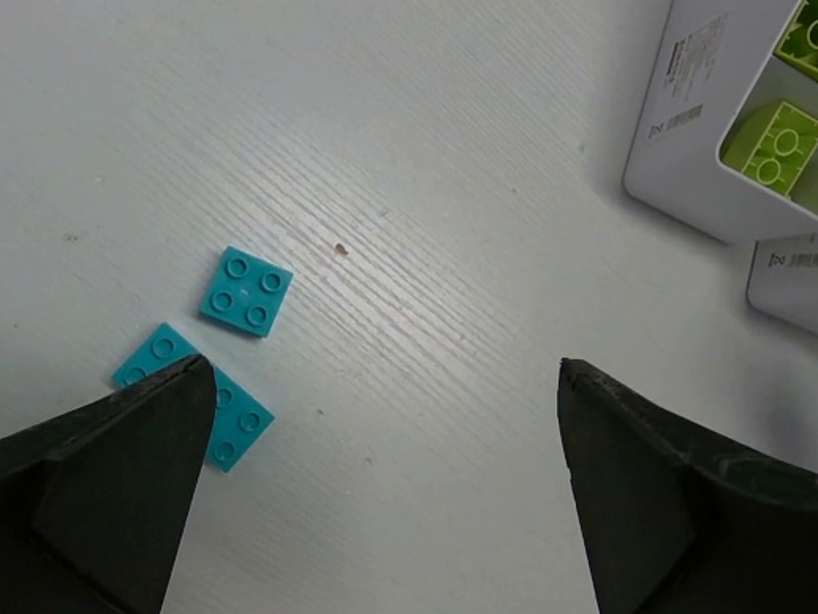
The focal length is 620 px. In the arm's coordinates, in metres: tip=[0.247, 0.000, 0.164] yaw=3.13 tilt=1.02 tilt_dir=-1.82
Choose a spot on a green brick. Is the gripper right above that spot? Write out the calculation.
Green brick: at (774, 144)
Where the gripper would land: (280, 365)
Gap right in the picture ≈ 0.234 m
Gap up in the picture ≈ 0.112 m
Picture right, in the arm's axes = (cos(yaw), sin(yaw)) = (cos(3.13), sin(3.13)) = (-1.000, 0.012)
Picture up, in the arm's axes = (-sin(yaw), cos(yaw)) = (-0.012, -1.000)
Move = gap right × picture right + gap up × picture up = 0.234 × (-1.000, 0.012) + 0.112 × (-0.012, -1.000) = (-0.235, -0.109) m
Target = tip + move = (0.247, 0.000) + (-0.235, -0.109) = (0.012, -0.109) m
Distance to move = √((-0.235)² + (-0.109)²) = 0.259 m
Lined up (within 0.02 m)? 0.259 ≥ 0.02, so no
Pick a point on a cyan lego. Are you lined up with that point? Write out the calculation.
Cyan lego: at (247, 288)
Where the gripper would land: (280, 365)
Gap right in the picture ≈ -0.018 m
Gap up in the picture ≈ 0.034 m
Picture right, in the arm's axes = (cos(yaw), sin(yaw)) = (cos(3.13), sin(3.13)) = (-1.000, 0.012)
Picture up, in the arm's axes = (-sin(yaw), cos(yaw)) = (-0.012, -1.000)
Move = gap right × picture right + gap up × picture up = -0.018 × (-1.000, 0.012) + 0.034 × (-0.012, -1.000) = (0.018, -0.034) m
Target = tip + move = (0.247, 0.000) + (0.018, -0.034) = (0.265, -0.034) m
Distance to move = √(0.018² + (-0.034)²) = 0.038 m
Lined up (within 0.02 m)? 0.038 ≥ 0.02, so no
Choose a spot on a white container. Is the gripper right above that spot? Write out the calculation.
White container: at (719, 70)
Where the gripper would land: (280, 365)
Gap right in the picture ≈ 0.202 m
Gap up in the picture ≈ 0.146 m
Picture right, in the arm's axes = (cos(yaw), sin(yaw)) = (cos(3.13), sin(3.13)) = (-1.000, 0.012)
Picture up, in the arm's axes = (-sin(yaw), cos(yaw)) = (-0.012, -1.000)
Move = gap right × picture right + gap up × picture up = 0.202 × (-1.000, 0.012) + 0.146 × (-0.012, -1.000) = (-0.204, -0.144) m
Target = tip + move = (0.247, 0.000) + (-0.204, -0.144) = (0.043, -0.144) m
Distance to move = √((-0.204)² + (-0.144)²) = 0.250 m
Lined up (within 0.02 m)? 0.250 ≥ 0.02, so no
